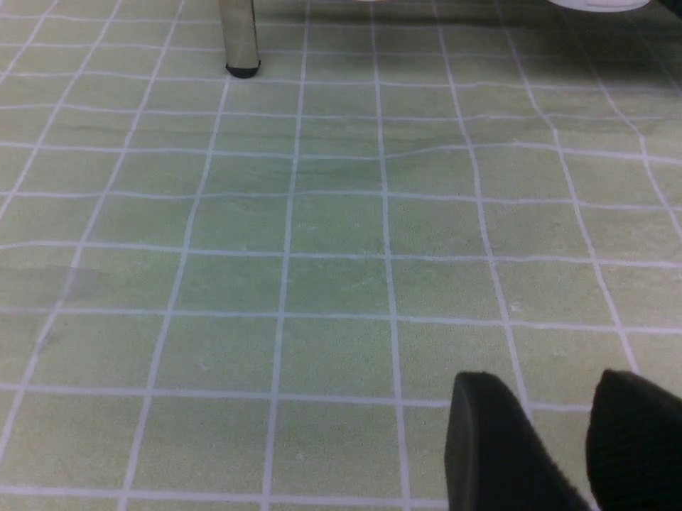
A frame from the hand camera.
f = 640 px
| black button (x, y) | Black button not visible. |
| the shelf leg camera distance | 0.40 m. |
| camera-nearest of pixel (482, 480) and pixel (77, 213) | Pixel (482, 480). |
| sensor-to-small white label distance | Can't see any small white label. |
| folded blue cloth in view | 0. |
